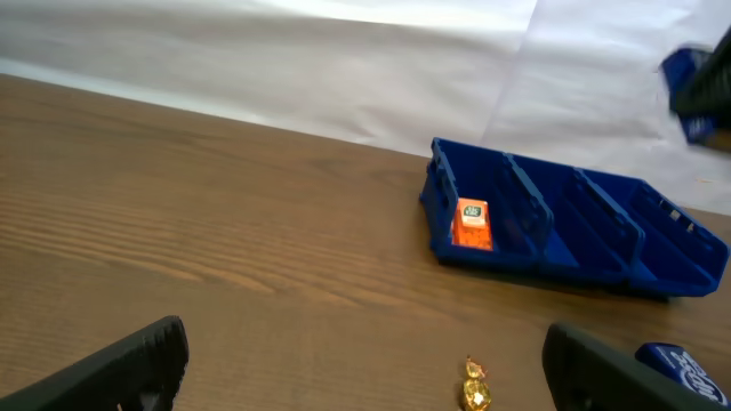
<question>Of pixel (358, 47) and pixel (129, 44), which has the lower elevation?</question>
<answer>The one that's lower is pixel (129, 44).</answer>
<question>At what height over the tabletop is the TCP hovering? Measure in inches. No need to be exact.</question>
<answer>The tool tip's height over the tabletop is 6 inches.</answer>
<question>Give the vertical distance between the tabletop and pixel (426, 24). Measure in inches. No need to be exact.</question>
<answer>Measured up from the tabletop, pixel (426, 24) is at 8 inches.</answer>
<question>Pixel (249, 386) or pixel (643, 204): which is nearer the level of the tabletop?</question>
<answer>Of pixel (249, 386) and pixel (643, 204), pixel (249, 386) is lower.</answer>
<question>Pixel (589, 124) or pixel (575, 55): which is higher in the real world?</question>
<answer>The one that's higher is pixel (575, 55).</answer>
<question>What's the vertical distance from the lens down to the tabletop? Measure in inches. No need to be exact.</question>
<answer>The lens's height over the tabletop is 10 inches.</answer>
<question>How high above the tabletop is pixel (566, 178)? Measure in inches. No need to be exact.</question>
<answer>Relative to the tabletop, the height of pixel (566, 178) is 3 inches.</answer>
